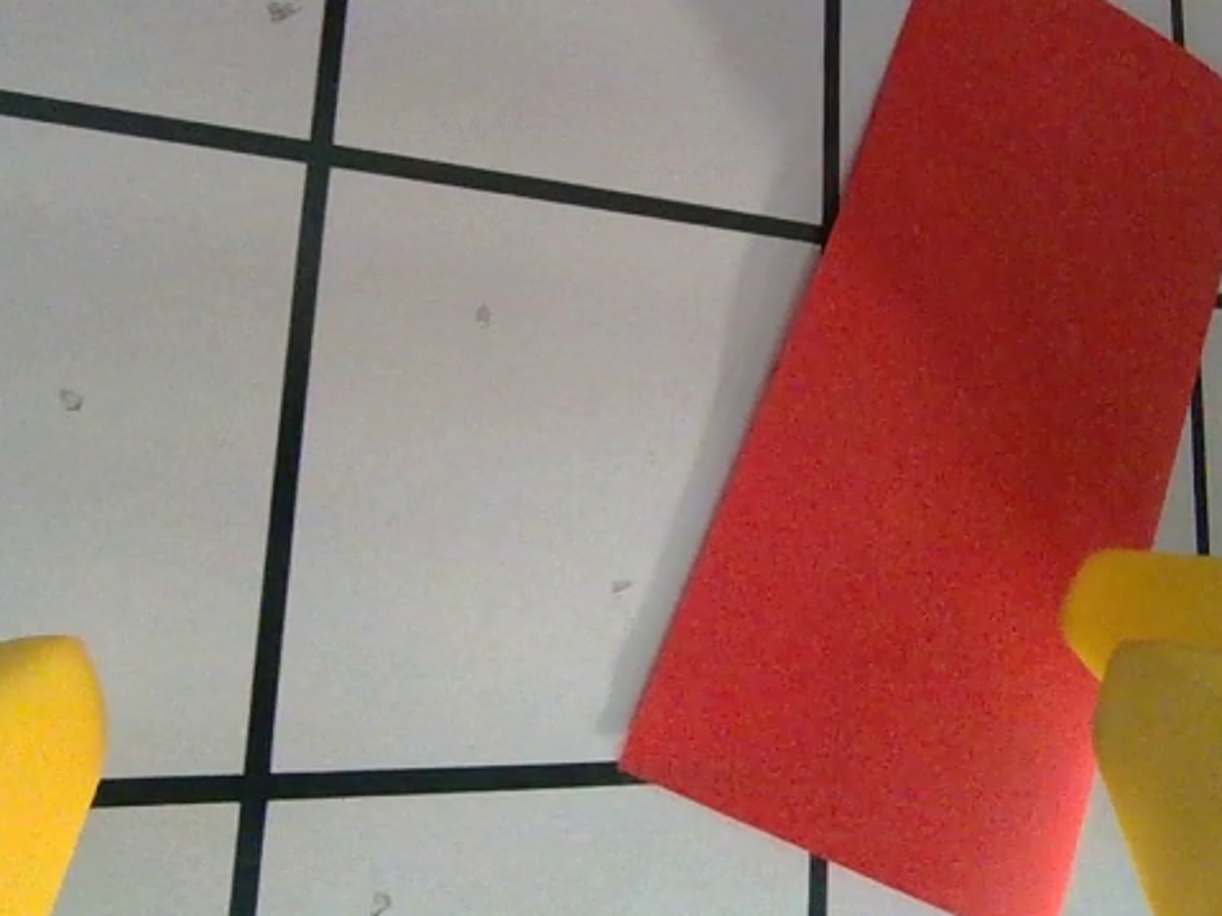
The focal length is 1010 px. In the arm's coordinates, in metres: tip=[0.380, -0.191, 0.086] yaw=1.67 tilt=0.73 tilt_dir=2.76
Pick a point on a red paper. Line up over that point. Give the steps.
Red paper: pixel (868, 687)
Going straight down, the gripper lands at: (414, 610)
Error right in the image: about 0.087 m
Error up in the image: about -0.018 m
Image right, in the arm's axes = (cos(yaw), sin(yaw)) = (cos(1.67), sin(1.67)) = (-0.099, 0.995)
Image up, in the arm's axes = (-sin(yaw), cos(yaw)) = (-0.995, -0.099)
Move = error right * image right + error up * image up = 0.087 * (-0.099, 0.995) + (-0.018) * (-0.995, -0.099) = (0.009, 0.088) m
Goal = tip + move = (0.380, -0.191) + (0.009, 0.088) = (0.389, -0.103) m
Length of the move = sqrt(0.009^2 + 0.088^2) = 0.088 m
Lined up already (within 0.02 m)? 0.088 >= 0.02, so no
